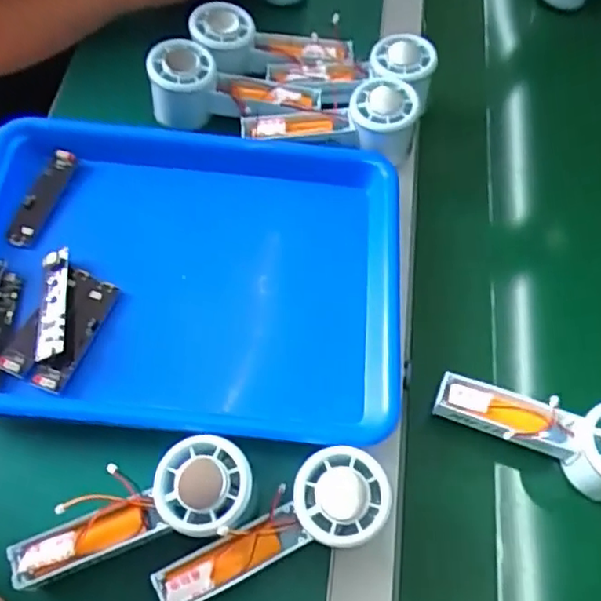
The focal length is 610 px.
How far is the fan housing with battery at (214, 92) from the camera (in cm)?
54.6
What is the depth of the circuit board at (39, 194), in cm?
49.9
